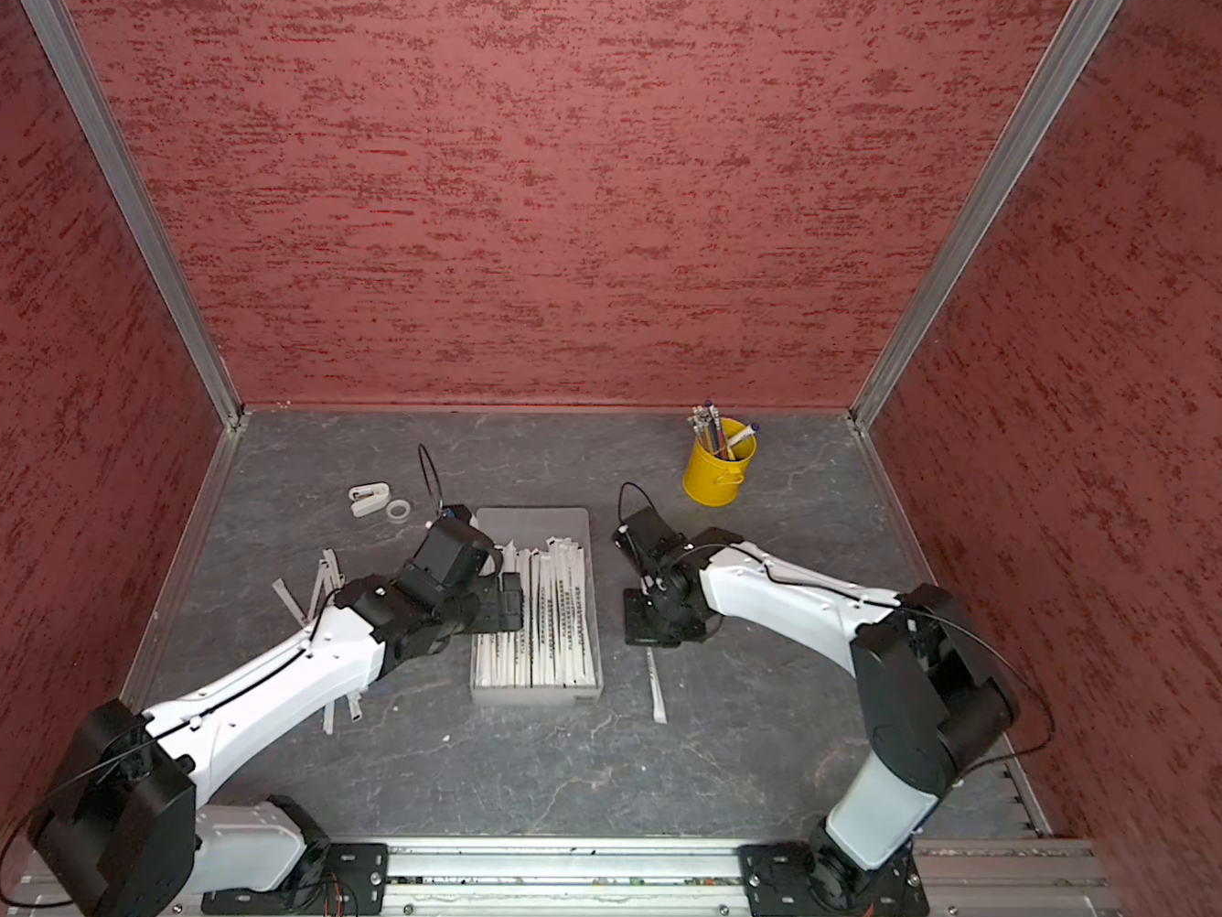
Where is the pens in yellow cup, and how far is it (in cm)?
(703, 420), 97.7 cm
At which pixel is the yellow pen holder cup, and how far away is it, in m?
(710, 480), 1.051 m
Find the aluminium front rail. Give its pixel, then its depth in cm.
(1041, 879), 77.5 cm
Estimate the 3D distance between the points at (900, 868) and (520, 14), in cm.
107.7
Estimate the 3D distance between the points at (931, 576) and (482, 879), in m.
0.83
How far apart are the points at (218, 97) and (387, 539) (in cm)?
64.6
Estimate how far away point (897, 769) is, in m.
0.50
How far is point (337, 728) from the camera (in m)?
0.86
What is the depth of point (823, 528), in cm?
108.0
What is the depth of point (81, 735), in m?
0.43
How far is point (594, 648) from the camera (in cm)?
91.1
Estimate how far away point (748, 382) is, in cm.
123.2
